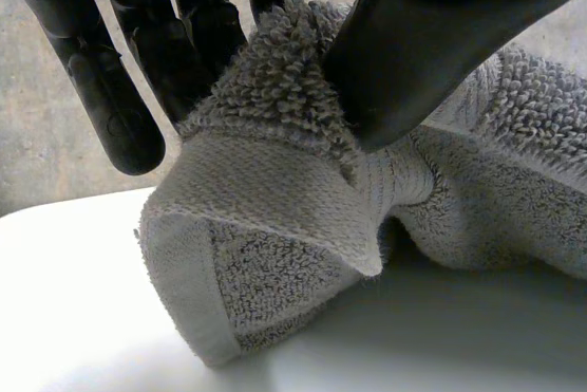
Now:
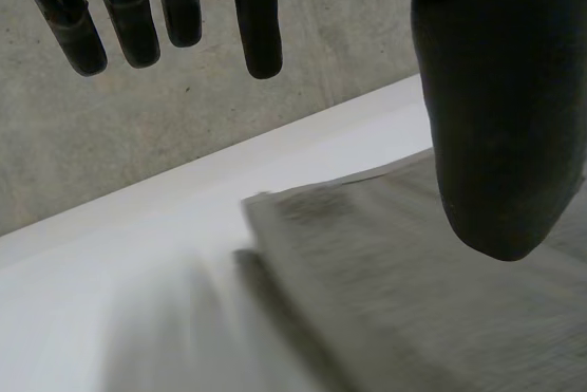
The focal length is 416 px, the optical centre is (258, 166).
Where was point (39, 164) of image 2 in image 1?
[90, 144]
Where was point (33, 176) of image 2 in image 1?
[81, 154]
